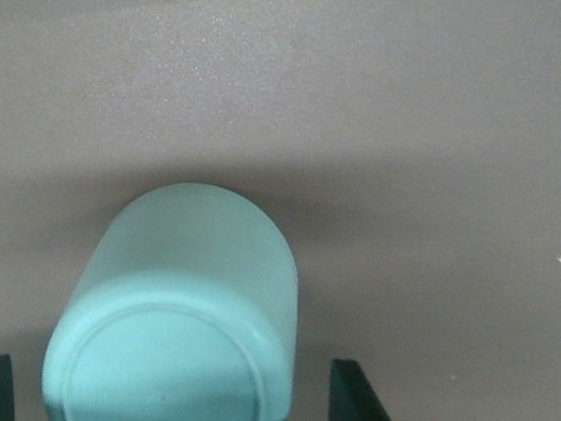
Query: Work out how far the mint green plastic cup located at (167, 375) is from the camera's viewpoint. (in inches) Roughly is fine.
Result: 4
